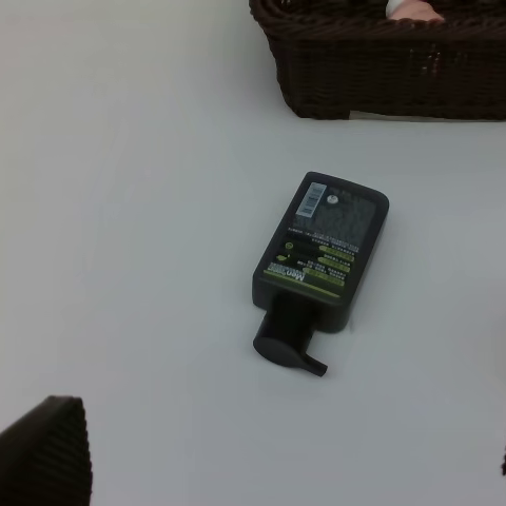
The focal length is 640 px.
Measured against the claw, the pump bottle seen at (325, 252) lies right.
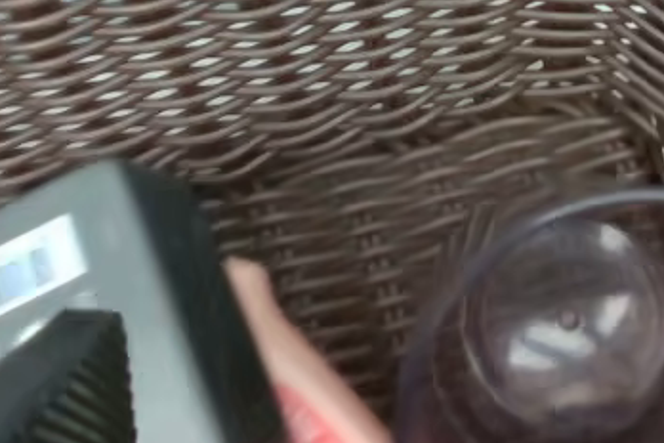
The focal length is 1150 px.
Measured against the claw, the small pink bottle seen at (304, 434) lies left.
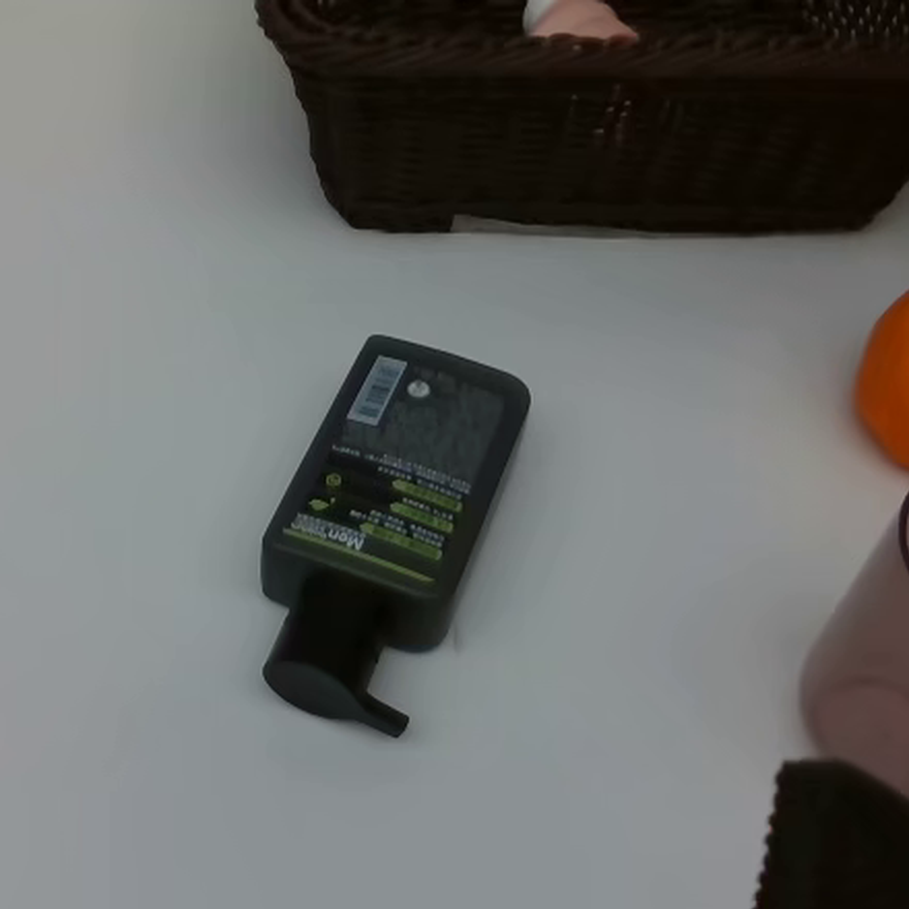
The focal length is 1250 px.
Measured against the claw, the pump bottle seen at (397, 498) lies right.
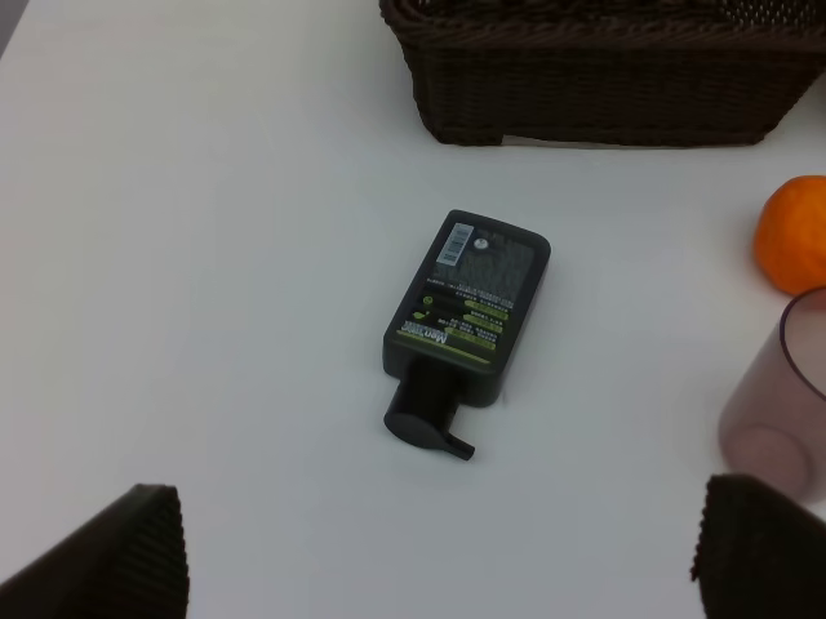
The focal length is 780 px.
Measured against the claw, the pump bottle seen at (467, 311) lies right.
